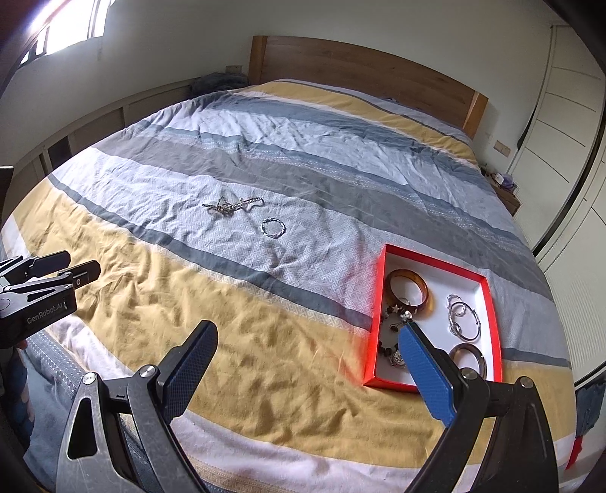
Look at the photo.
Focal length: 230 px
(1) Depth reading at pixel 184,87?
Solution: Roughly 52.3 inches.
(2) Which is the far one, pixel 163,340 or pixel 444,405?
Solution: Pixel 163,340.
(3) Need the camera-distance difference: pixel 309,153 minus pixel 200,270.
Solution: Roughly 12.8 inches.
